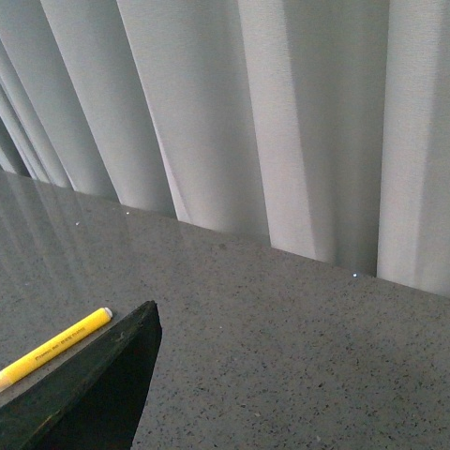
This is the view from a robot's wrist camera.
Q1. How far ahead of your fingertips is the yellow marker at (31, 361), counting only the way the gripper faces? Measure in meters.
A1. 0.153

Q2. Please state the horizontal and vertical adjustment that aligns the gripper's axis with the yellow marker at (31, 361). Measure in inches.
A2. 9.0 left, then 7.9 down

